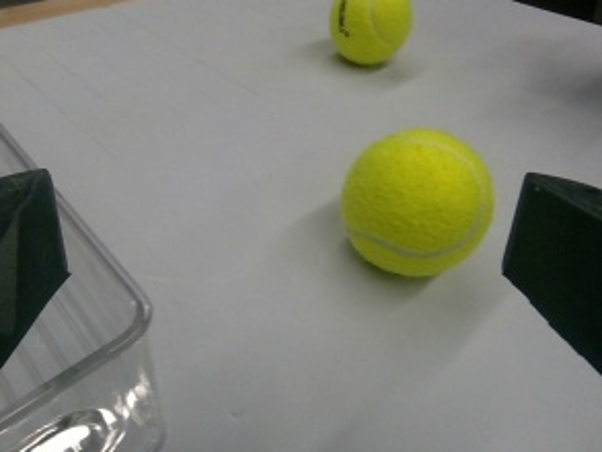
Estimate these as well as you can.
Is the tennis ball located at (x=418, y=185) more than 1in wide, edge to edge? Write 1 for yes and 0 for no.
1

